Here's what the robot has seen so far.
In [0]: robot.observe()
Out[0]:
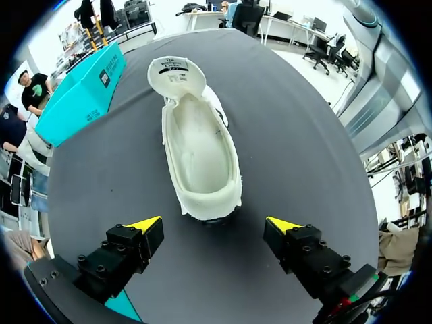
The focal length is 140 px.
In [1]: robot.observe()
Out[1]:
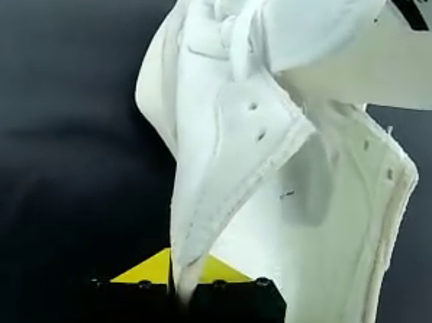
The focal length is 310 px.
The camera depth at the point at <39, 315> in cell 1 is 15 cm.
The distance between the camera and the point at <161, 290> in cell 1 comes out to 9 cm.
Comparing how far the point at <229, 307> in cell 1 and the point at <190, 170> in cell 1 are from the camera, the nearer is the point at <229, 307> in cell 1.
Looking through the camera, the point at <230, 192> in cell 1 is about 10 cm away.
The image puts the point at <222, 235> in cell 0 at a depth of 20 cm.
